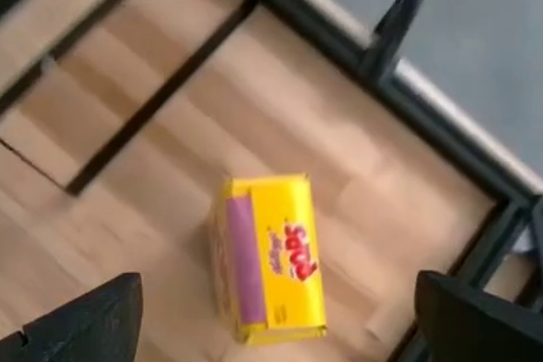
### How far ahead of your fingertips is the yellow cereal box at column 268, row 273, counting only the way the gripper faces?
7.6 cm

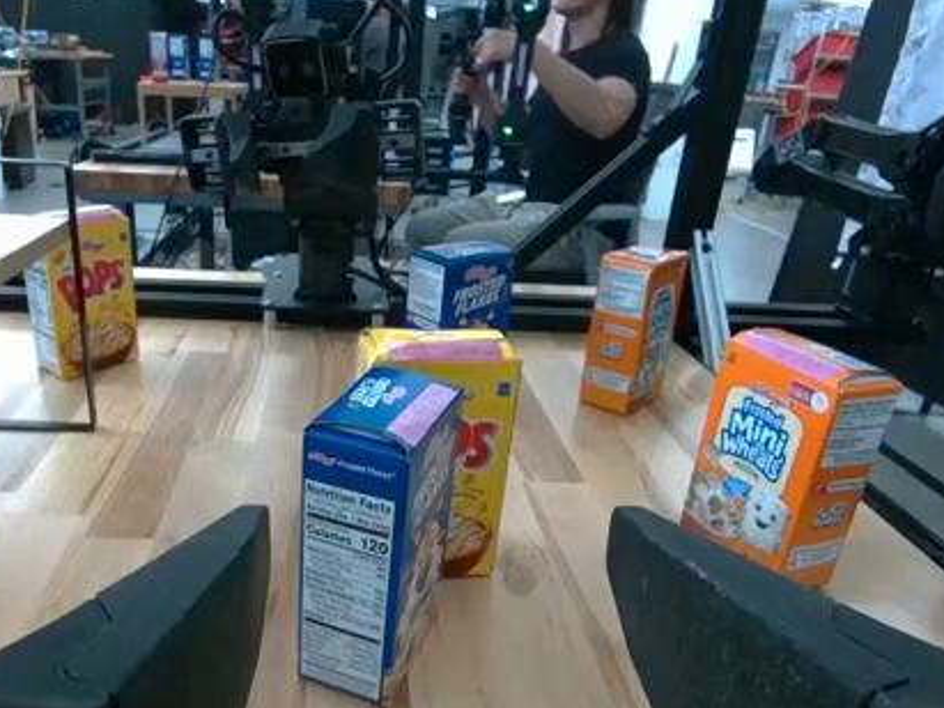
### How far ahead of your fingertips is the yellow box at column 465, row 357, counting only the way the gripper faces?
23.7 cm

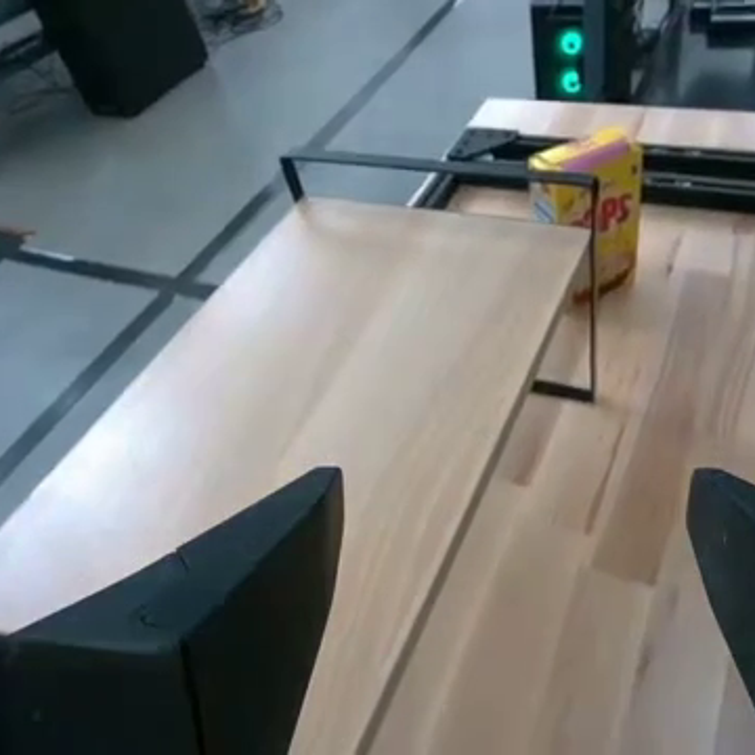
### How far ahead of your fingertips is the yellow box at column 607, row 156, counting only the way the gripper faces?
40.9 cm

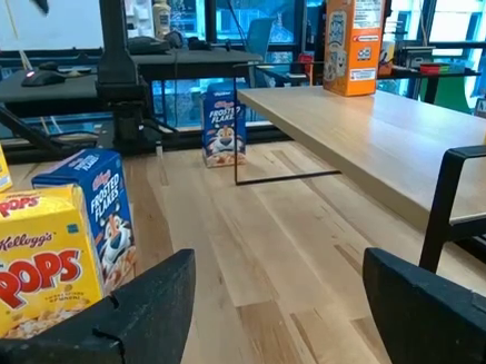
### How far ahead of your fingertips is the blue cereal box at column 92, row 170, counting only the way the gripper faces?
19.3 cm

